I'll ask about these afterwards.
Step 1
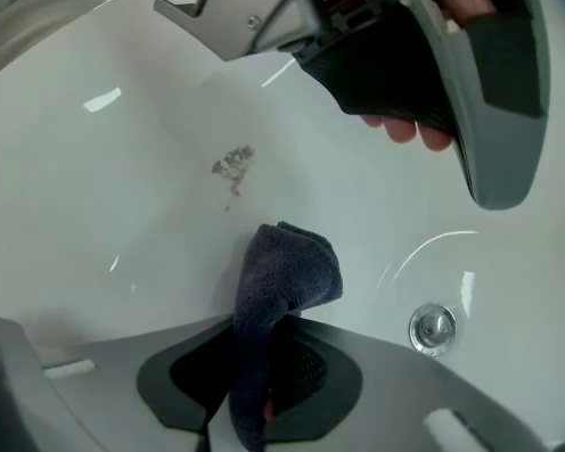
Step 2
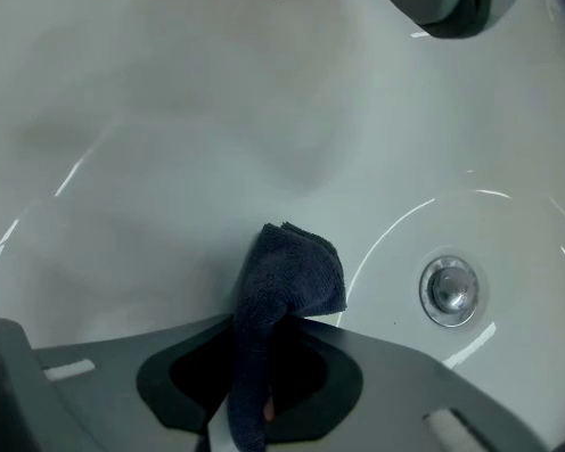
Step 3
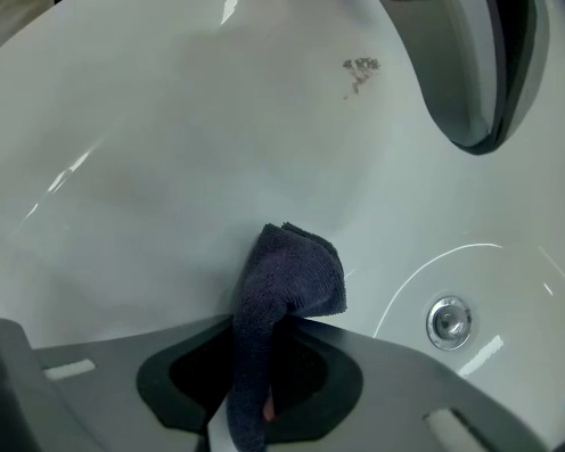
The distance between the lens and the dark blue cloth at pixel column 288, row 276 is 10 cm.
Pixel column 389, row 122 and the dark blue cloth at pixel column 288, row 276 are 16 cm apart.
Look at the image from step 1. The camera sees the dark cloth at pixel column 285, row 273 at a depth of 9 cm.
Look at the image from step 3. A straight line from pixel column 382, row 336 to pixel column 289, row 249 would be 19 cm long.
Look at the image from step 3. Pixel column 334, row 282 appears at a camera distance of 10 cm.
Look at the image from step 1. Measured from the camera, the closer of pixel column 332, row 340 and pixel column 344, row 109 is pixel column 332, row 340.
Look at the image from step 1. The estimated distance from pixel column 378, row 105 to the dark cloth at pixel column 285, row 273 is 10 cm.
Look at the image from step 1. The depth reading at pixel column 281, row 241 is 10 cm.
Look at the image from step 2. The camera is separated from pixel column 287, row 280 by 9 cm.
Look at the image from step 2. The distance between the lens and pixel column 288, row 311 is 9 cm.
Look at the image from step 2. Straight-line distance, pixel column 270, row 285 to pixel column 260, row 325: 2 cm.
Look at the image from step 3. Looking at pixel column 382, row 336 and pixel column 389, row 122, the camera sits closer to pixel column 389, row 122.
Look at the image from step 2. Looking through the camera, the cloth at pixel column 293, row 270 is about 10 cm away.
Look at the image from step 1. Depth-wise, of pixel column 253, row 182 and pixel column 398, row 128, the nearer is pixel column 398, row 128.
